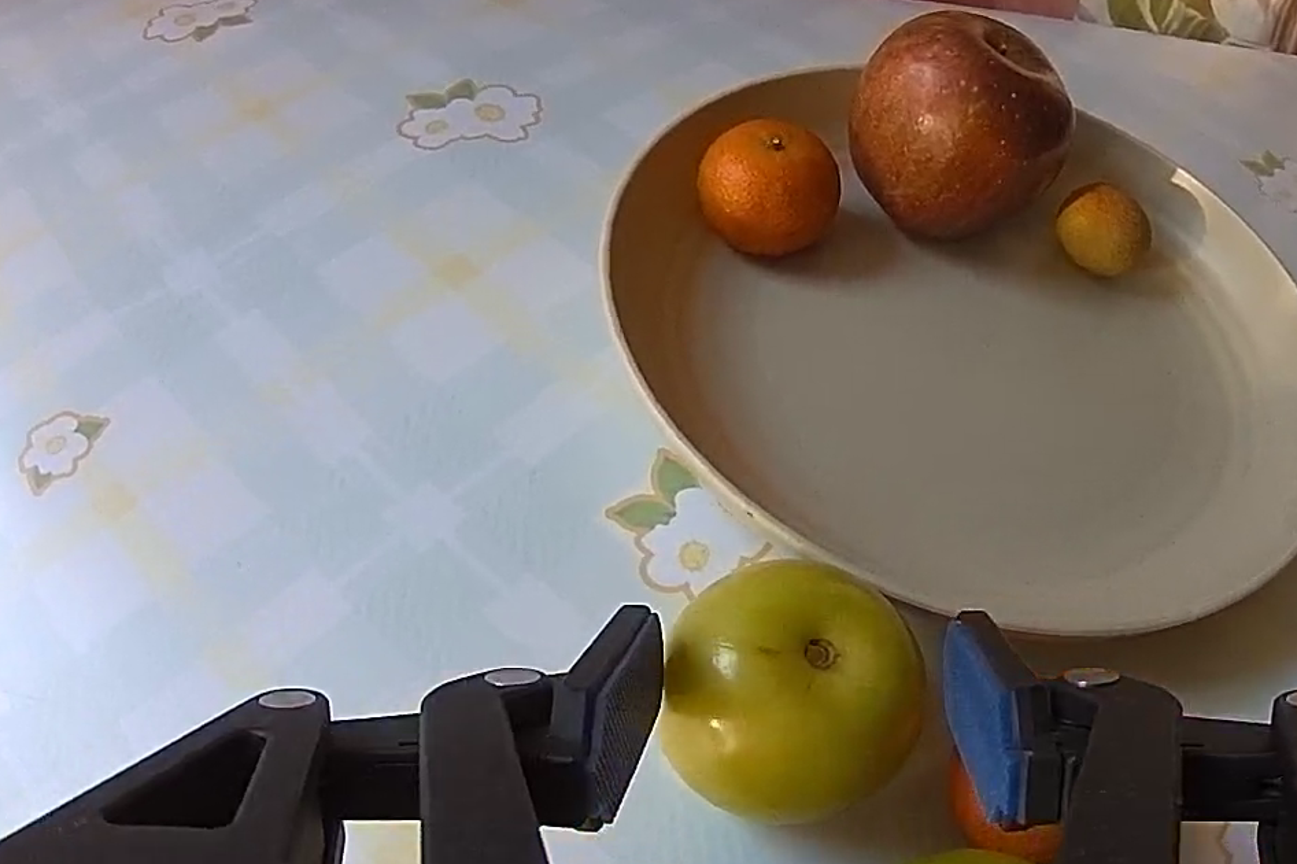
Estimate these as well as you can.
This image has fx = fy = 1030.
If the photo were rotated 180 degrees, which side of the tiny yellow round fruit at (1104, 231) would the yellow-green apple at (795, 711) be on, right or left?
Answer:
right
If a laser dot intended for the tiny yellow round fruit at (1104, 231) fell on the yellow-green apple at (795, 711), would the dot be off to the left or right of where it should be?
Answer:
left
